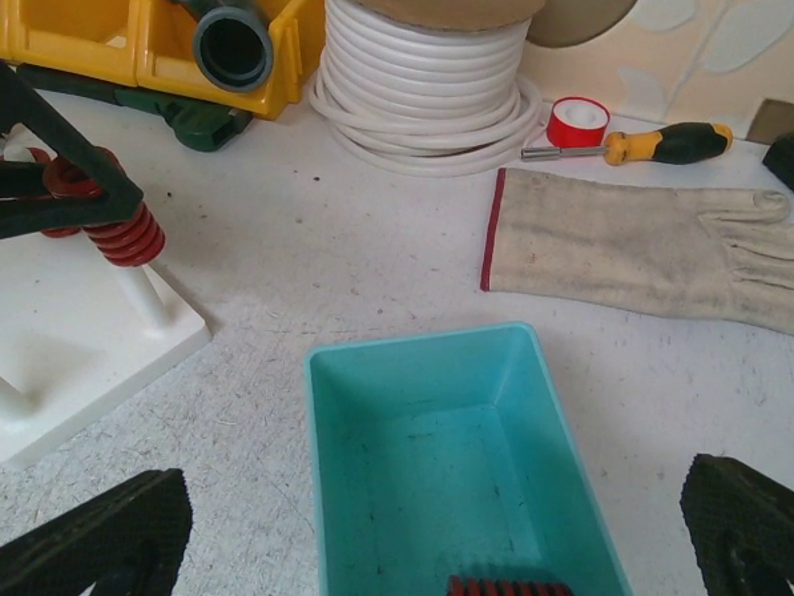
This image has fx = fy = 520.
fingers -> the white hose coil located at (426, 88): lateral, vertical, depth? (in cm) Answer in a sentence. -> 0.4 cm left, 4.8 cm up and 33.5 cm forward to get there.
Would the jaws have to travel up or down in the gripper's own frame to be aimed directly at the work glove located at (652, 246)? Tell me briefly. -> Shift down.
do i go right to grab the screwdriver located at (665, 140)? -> Yes
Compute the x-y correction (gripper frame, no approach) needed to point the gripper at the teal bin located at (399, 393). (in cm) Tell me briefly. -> The gripper should go 1.5 cm left and 8.7 cm down.
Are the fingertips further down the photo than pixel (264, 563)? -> No.
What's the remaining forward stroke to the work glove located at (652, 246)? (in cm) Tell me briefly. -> I'd say 26.9 cm.
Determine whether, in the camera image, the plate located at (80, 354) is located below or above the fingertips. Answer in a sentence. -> The plate located at (80, 354) appears above the fingertips in the camera image.
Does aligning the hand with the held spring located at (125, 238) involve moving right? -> No
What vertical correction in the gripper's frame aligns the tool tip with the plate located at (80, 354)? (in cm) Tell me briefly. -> You'd move 7.9 cm down.
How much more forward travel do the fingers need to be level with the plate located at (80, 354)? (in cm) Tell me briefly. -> 17.1 cm in the pointing direction.
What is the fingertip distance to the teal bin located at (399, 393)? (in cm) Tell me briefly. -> Distance is 17.4 cm.
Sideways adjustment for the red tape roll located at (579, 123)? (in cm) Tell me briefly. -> 12.6 cm right, more or less.
